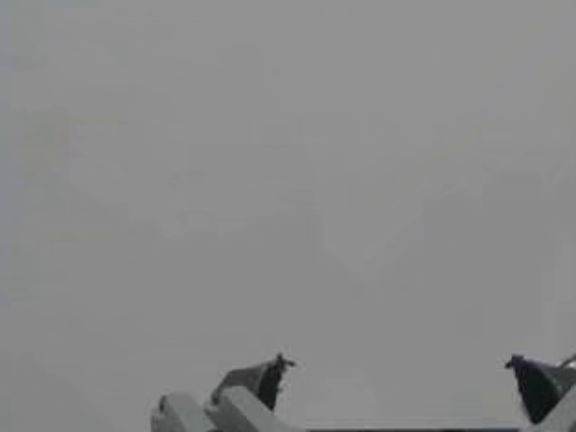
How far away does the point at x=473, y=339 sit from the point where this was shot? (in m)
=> 0.690 metres from the camera.
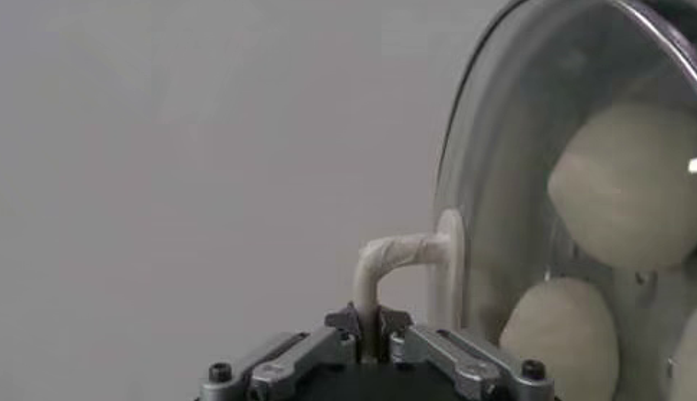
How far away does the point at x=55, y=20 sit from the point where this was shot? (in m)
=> 0.539 metres from the camera.
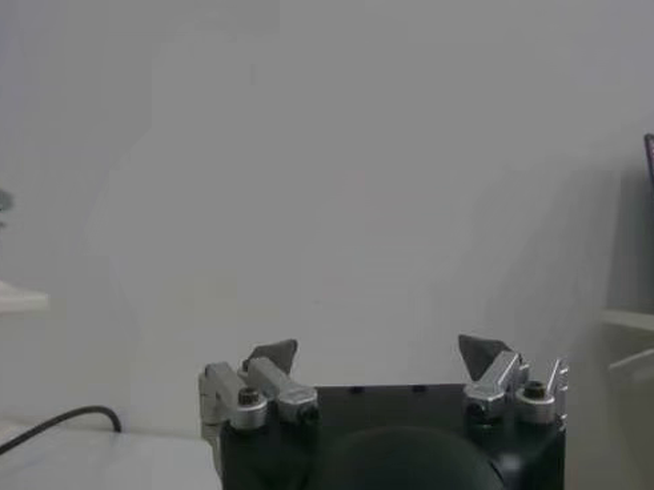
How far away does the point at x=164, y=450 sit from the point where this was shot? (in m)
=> 0.489 metres from the camera.
